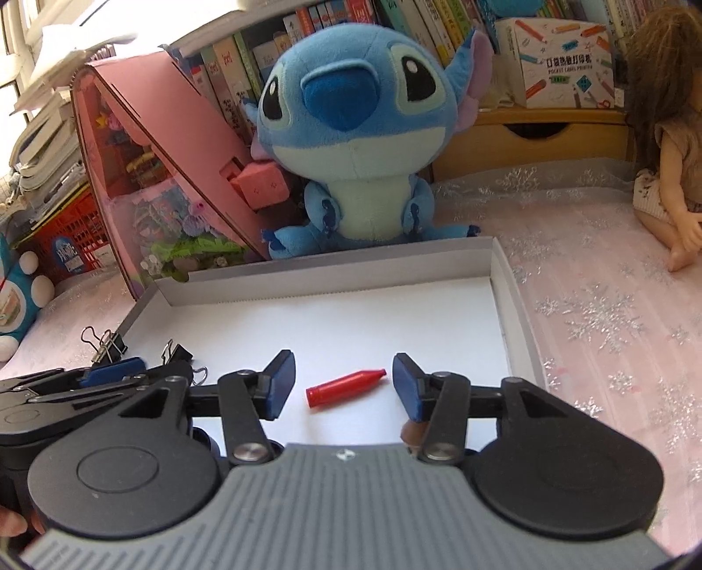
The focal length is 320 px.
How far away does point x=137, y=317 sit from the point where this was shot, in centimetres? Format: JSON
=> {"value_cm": 25.3}
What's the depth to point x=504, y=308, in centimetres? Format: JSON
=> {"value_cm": 17.8}
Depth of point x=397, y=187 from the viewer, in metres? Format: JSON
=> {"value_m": 0.221}
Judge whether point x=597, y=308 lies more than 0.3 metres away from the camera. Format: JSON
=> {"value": false}
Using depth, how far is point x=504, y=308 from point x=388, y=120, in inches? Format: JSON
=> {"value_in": 5.2}
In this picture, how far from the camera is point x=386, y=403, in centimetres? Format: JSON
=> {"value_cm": 16.6}
